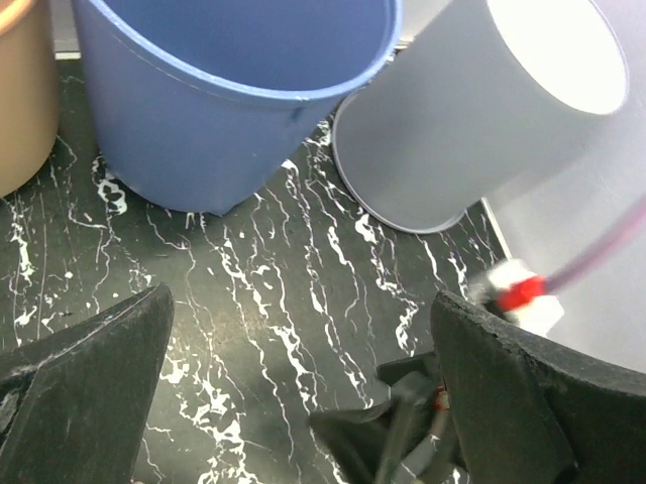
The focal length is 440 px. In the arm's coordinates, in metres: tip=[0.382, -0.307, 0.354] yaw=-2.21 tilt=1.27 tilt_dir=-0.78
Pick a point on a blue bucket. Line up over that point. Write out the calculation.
Blue bucket: at (225, 130)
Spot straight below the gripper: (164, 373)
Offset right in the picture ≈ -0.003 m
Offset up in the picture ≈ 0.152 m
Picture right, in the arm's axes = (cos(yaw), sin(yaw)) = (cos(-2.21), sin(-2.21)) = (-0.597, -0.803)
Picture up, in the arm's axes = (-sin(yaw), cos(yaw)) = (0.803, -0.597)
Move = offset right × picture right + offset up × picture up = -0.003 × (-0.597, -0.803) + 0.152 × (0.803, -0.597) = (0.124, -0.088) m
New position = tip + move = (0.382, -0.307) + (0.124, -0.088) = (0.506, -0.395) m
Length of the move = √(0.124² + (-0.088)²) = 0.152 m
Lined up already (within 0.02 m)? 0.152 ≥ 0.02, so no
